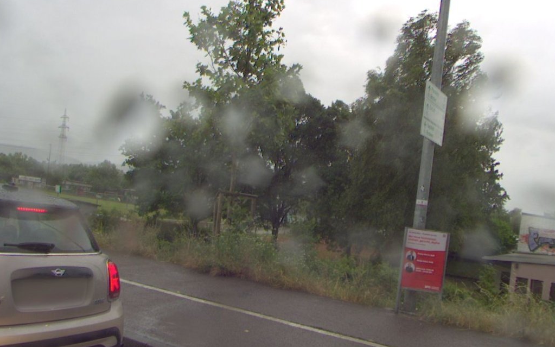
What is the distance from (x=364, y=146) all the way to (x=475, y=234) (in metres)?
22.6

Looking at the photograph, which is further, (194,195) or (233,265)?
(194,195)

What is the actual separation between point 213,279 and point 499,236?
47.4 m

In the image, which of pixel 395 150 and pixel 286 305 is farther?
pixel 395 150

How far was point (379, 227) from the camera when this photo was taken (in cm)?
3416

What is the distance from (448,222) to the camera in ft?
113

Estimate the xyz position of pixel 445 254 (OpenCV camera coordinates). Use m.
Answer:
(2.50, 1.17, 8.01)

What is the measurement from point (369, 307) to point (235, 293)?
6.85ft

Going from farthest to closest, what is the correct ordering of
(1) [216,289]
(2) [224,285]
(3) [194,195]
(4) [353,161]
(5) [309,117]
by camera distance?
1. (3) [194,195]
2. (5) [309,117]
3. (4) [353,161]
4. (2) [224,285]
5. (1) [216,289]

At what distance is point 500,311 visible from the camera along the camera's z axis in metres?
7.63

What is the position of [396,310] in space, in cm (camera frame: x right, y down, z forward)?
(177, 196, 791)

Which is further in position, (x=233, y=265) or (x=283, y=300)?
(x=233, y=265)

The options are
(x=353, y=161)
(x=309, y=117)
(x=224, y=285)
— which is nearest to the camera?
(x=224, y=285)

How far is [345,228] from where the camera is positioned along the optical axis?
36577mm

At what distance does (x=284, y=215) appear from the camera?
4300cm

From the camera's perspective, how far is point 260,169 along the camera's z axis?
4193 cm

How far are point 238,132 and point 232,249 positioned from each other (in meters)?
2.59

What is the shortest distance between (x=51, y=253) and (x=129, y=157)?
4137 cm

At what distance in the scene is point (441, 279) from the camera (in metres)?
7.98

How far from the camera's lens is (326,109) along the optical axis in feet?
134

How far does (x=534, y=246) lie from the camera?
5163 cm

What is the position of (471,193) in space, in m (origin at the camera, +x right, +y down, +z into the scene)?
(12.58, 1.24, 35.17)

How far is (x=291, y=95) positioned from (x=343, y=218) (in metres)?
26.1
